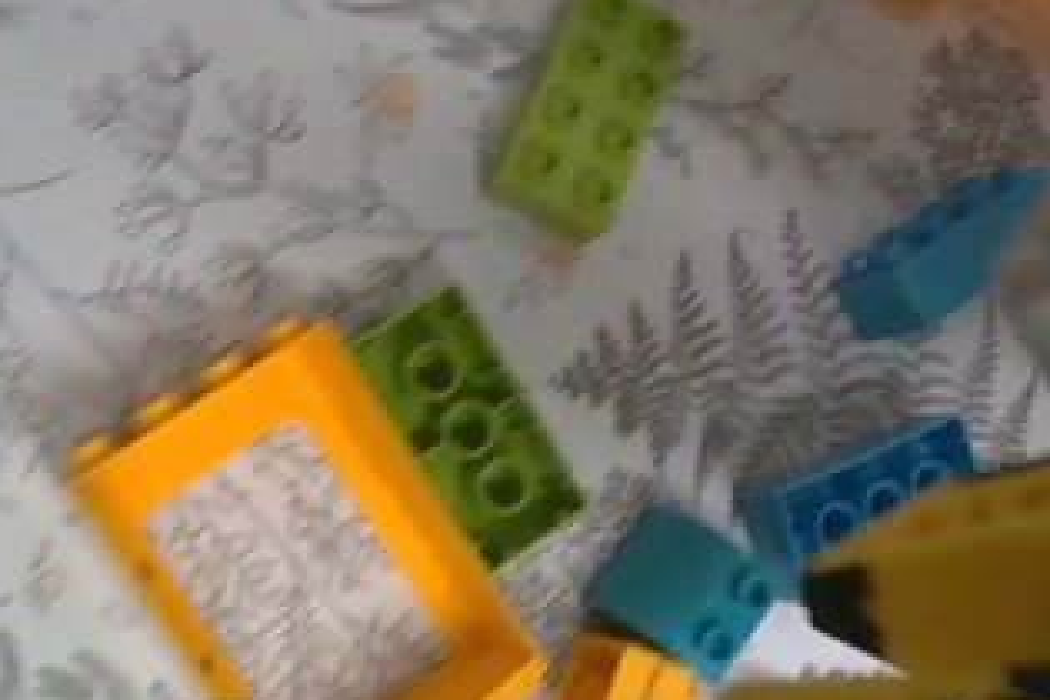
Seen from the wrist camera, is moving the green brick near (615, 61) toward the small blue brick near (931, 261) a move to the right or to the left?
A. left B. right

B. right

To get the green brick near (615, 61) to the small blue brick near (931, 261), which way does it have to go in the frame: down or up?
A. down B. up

A. down

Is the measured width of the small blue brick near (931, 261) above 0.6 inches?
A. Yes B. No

A. Yes

